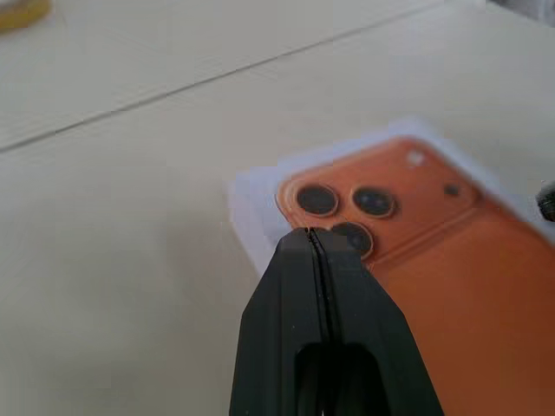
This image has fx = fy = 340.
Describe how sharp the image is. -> The image is soft and somewhat blurry.
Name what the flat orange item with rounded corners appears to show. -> It appears to show the back of a smartphone.
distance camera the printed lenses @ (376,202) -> approx. 12.7 cm
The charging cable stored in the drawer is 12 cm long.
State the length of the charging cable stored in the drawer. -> The charging cable is 12 cm long.
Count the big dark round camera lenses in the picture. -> There are three big dark round camera lenses.
